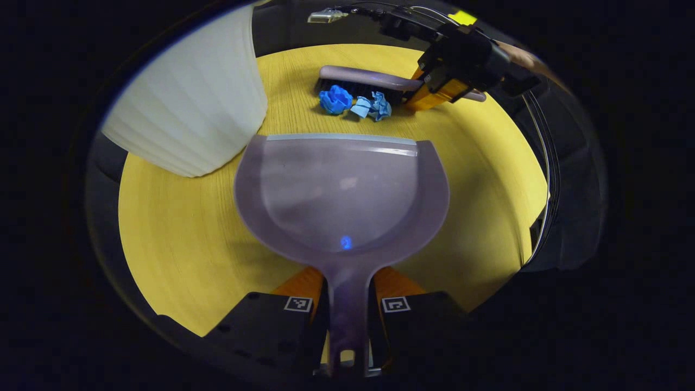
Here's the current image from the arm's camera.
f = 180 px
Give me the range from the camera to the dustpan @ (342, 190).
16.8 centimeters

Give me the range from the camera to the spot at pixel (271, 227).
14.2 centimeters

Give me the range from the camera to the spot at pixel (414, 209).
16.3 centimeters

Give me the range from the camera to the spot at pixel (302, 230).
15.4 centimeters

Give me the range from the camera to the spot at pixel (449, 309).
5.6 centimeters

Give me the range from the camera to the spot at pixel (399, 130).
21.7 centimeters

